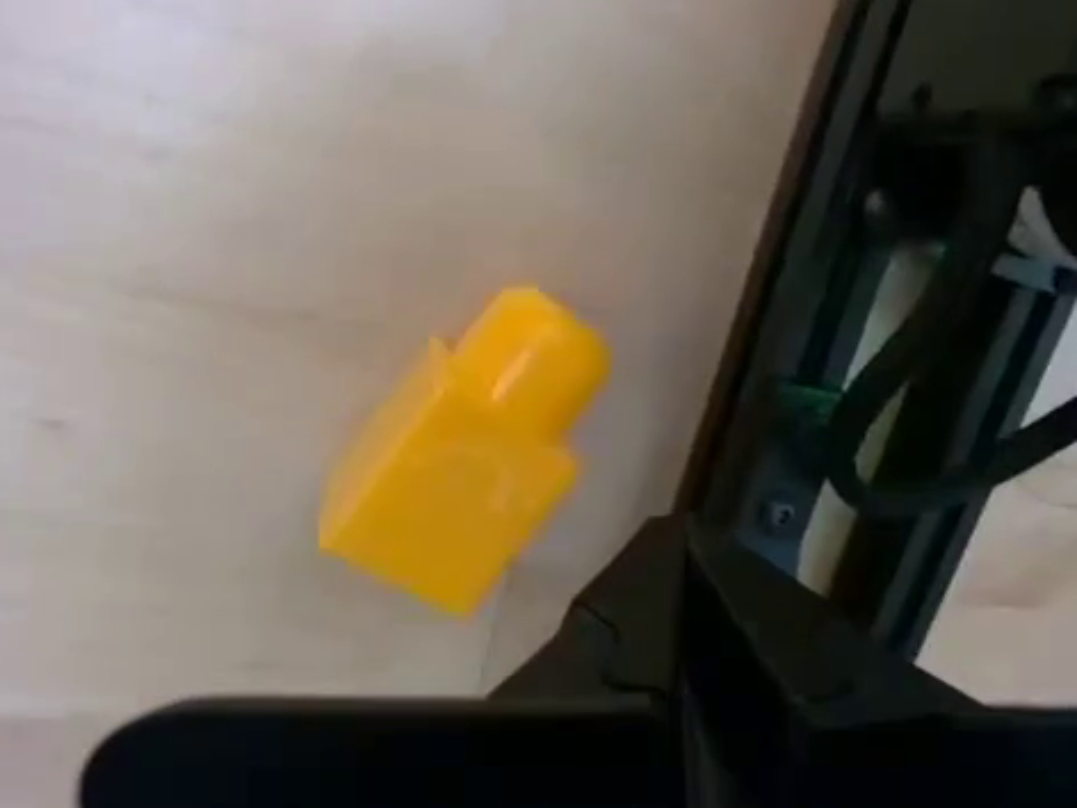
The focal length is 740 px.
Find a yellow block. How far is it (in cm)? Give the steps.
Position in the image: (457, 471)
Edges: (380, 574), (571, 319)
Size in pixels = sqrt((571 - 380)^2 + (574 - 319)^2) = 319 px
Physical size: about 5.6 cm
Depth = focal length * physical size / size in pixels = 740 * 5.6 / 319 = 13.0 cm
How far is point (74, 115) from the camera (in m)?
0.118
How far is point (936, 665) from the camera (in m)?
0.223
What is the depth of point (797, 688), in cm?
6.0
